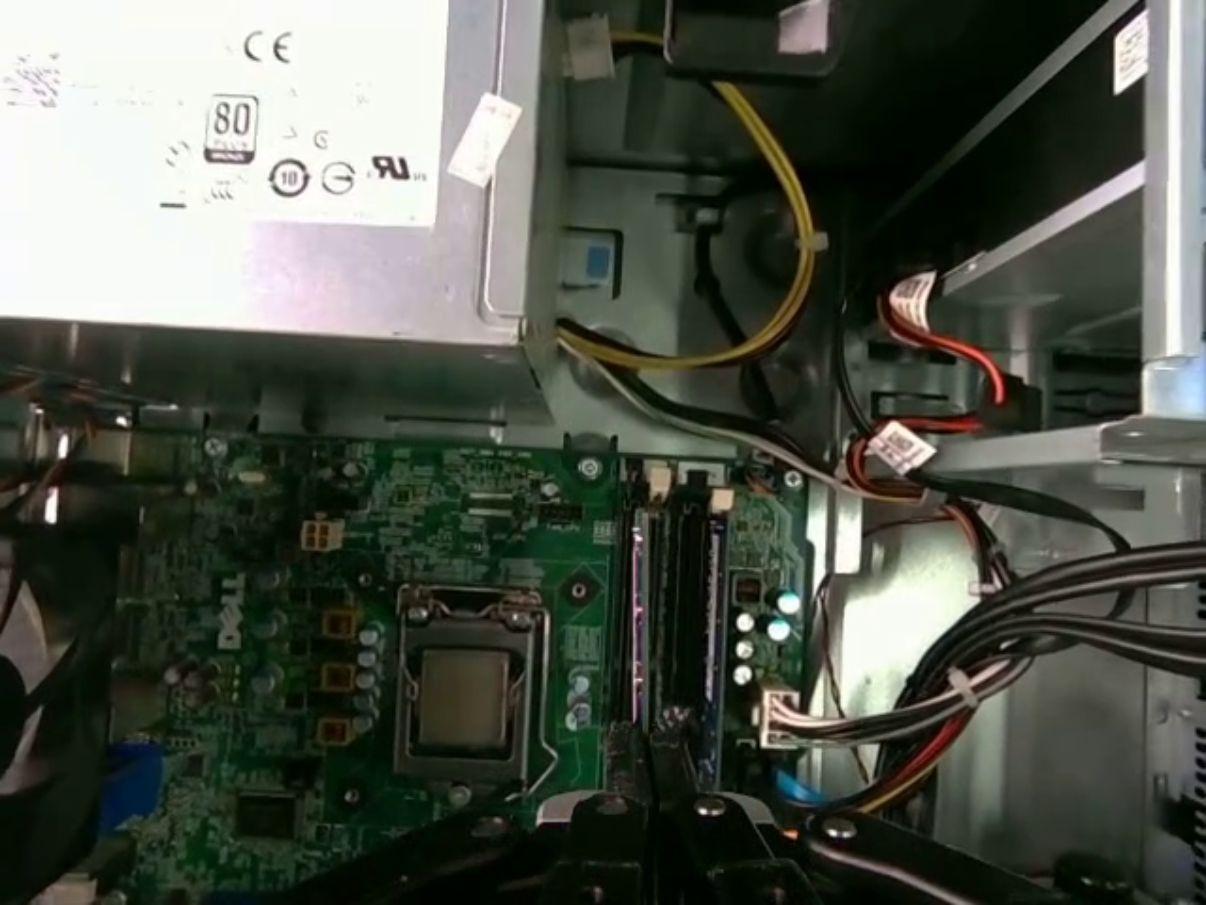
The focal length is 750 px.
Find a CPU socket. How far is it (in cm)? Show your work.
Position in the image: (472, 645)
Edge pixels: (469, 783), (474, 588)
Apparent size = sqrt((474 - 469)^2 + (783 - 588)^2) = 195 px
Physical size ≈ 6.7 cm
Depth = focal length * physical size / apparent size = 750 * 6.7 / 195 = 25.8 cm
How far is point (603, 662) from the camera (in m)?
0.265
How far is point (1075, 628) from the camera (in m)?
0.197
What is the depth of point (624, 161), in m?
0.279
